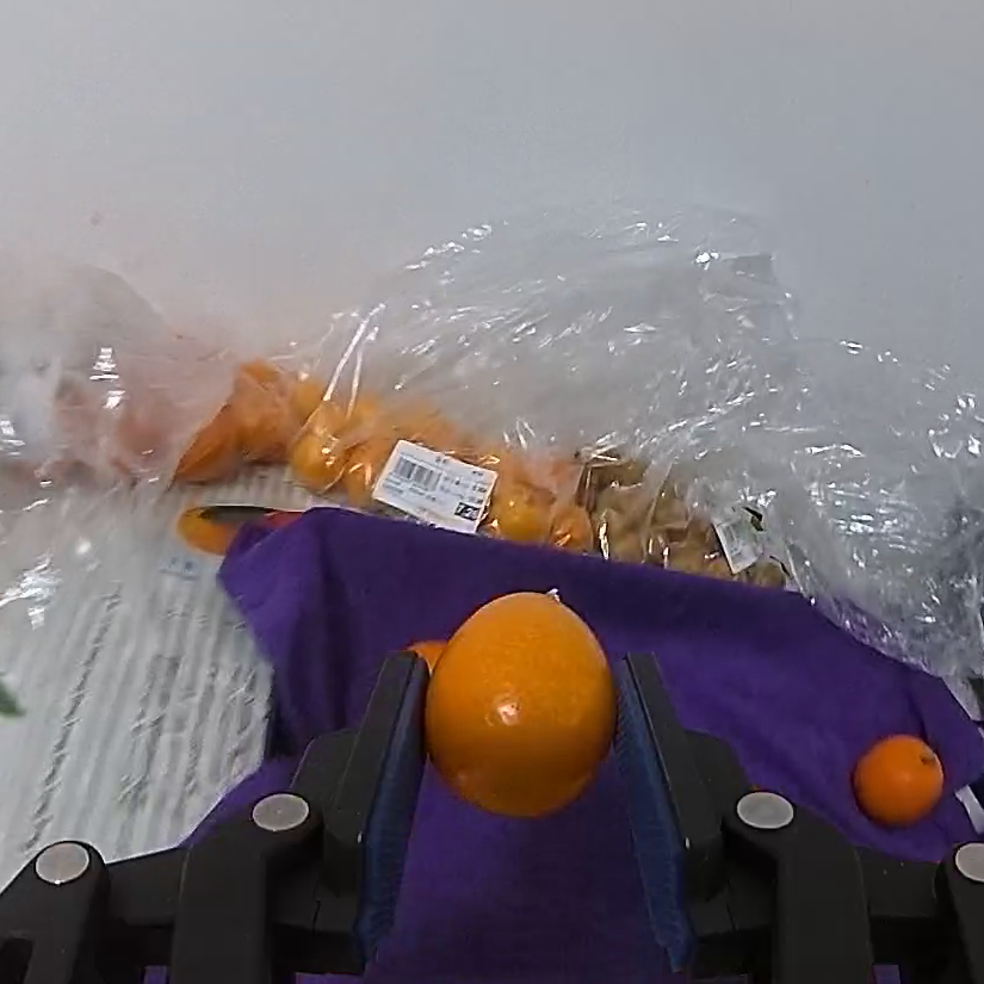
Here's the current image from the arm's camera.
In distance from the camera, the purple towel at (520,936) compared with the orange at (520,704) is farther.
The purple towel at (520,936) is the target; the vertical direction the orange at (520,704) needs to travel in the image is down.
